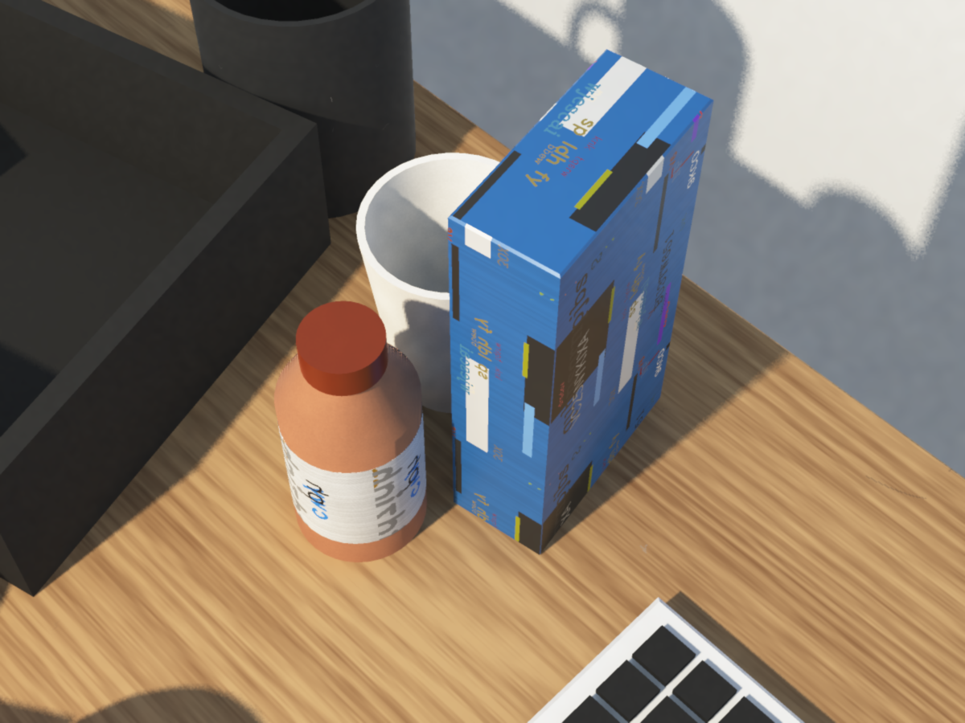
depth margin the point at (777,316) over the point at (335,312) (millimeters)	549
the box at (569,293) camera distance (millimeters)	455
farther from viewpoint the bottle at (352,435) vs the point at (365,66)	point at (365,66)
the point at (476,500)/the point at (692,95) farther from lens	point at (476,500)
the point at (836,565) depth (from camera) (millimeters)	579
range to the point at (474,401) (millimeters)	525
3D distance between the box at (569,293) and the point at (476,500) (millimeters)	147
